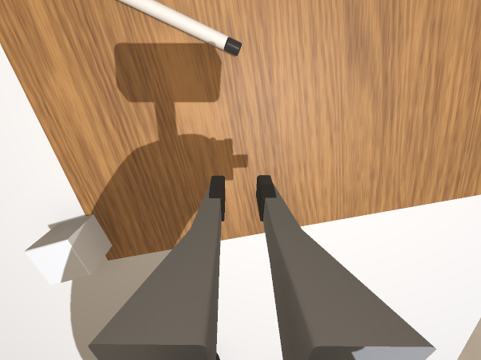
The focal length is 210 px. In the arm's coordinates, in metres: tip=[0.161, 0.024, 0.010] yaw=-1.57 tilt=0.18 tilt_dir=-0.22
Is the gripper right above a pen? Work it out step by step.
Pen: at (168, 15)
Going straight down, the gripper lands at: (233, 147)
Gap right in the picture ≈ -0.044 m
Gap up in the picture ≈ 0.096 m
Picture right, in the arm's axes = (cos(yaw), sin(yaw)) = (cos(-1.57), sin(-1.57)) = (0.001, -1.000)
Picture up, in the arm's axes = (-sin(yaw), cos(yaw)) = (1.000, 0.001)
Move = gap right × picture right + gap up × picture up = -0.044 × (0.001, -1.000) + 0.096 × (1.000, 0.001) = (0.096, 0.044) m
New position = tip + move = (0.161, 0.024) + (0.096, 0.044) = (0.257, 0.068) m
Distance to move = √(0.096² + 0.044²) = 0.106 m
Lined up (within 0.02 m)? 0.106 ≥ 0.02, so no
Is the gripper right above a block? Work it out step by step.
Block: at (70, 250)
Going straight down, the gripper lands at: (233, 147)
Gap right in the picture ≈ -0.136 m
Gap up in the picture ≈ -0.075 m
Picture right, in the arm's axes = (cos(yaw), sin(yaw)) = (cos(-1.57), sin(-1.57)) = (0.001, -1.000)
Picture up, in the arm's axes = (-sin(yaw), cos(yaw)) = (1.000, 0.001)
Move = gap right × picture right + gap up × picture up = -0.136 × (0.001, -1.000) + (-0.075) × (1.000, 0.001) = (-0.075, 0.136) m
New position = tip + move = (0.161, 0.024) + (-0.075, 0.136) = (0.086, 0.160) m
Distance to move = √((-0.075)² + 0.136²) = 0.155 m
Lined up (within 0.02 m)? 0.155 ≥ 0.02, so no
